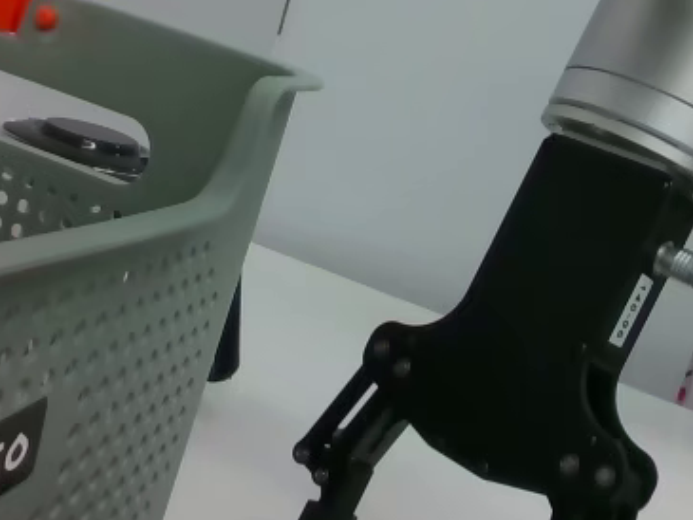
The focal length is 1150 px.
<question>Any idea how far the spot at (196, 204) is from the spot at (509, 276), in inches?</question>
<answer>It comes to 3.6 in.</answer>
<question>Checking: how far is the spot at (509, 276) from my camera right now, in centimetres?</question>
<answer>It's about 32.9 cm away.</answer>
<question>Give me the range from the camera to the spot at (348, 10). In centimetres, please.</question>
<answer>92.7 cm or so.</answer>
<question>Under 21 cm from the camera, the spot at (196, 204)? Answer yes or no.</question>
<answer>No</answer>
